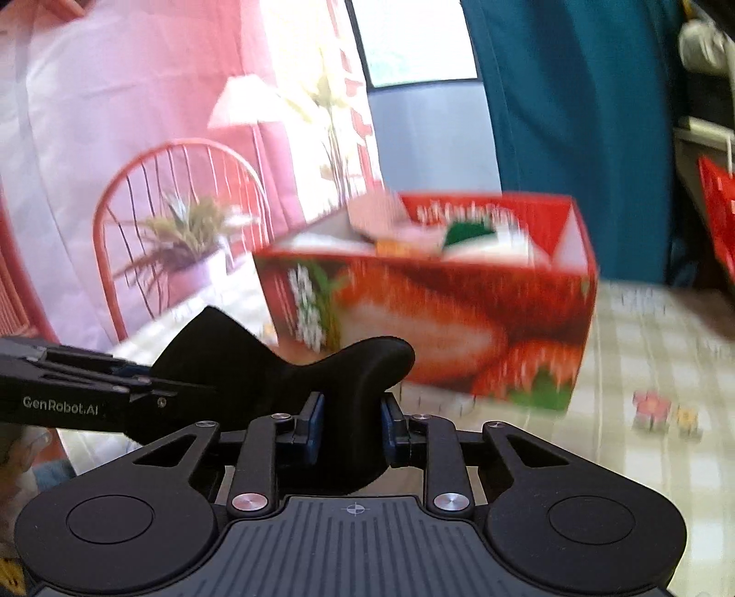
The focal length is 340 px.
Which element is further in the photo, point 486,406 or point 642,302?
point 642,302

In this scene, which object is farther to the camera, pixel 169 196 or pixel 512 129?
pixel 169 196

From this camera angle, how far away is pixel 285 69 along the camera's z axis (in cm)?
68.2

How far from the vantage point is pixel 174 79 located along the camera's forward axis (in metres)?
0.479

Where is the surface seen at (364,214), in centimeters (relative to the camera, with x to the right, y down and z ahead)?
(1.7, -13.5, 41.9)

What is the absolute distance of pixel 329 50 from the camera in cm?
77.3

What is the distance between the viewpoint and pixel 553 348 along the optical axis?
21.2cm

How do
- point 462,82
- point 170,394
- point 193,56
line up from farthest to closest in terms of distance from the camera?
1. point 462,82
2. point 193,56
3. point 170,394

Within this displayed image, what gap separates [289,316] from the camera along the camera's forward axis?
1.138ft

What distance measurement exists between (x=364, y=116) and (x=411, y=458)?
1109 mm

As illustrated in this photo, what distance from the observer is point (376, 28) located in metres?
1.542

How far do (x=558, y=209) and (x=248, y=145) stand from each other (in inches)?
24.73

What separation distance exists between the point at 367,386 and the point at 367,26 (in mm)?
2338

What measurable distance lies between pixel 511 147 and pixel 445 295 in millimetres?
341

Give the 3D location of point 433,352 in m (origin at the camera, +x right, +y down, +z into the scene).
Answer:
(0.067, 0.025, 0.272)

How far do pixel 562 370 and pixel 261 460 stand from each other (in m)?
0.228

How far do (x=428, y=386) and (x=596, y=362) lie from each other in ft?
0.578

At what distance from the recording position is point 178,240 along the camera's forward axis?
0.589m

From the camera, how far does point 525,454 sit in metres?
0.076

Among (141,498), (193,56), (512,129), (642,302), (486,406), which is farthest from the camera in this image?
(193,56)

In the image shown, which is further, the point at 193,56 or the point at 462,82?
the point at 462,82

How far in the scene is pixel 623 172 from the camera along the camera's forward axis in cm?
31.9

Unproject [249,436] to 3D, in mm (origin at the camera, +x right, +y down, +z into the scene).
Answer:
(-26, 29, 81)
